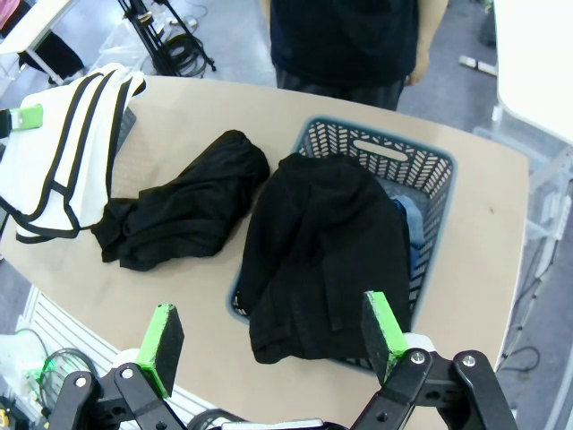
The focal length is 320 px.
Please report the distance between the lens and point (333, 333). (in cm) No need to be exact. Format: JSON
=> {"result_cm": 31}
Quick one: depth of point (457, 219) (cm)? No need to be exact. Format: JSON
=> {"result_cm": 49}
In this photo, does point (79, 219) lie less than 50cm from the point the shot was taken from? Format: JSON
=> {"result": true}
Point (226, 44) or point (183, 391): which one is farther away from the camera? Format: JSON
=> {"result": "point (226, 44)"}
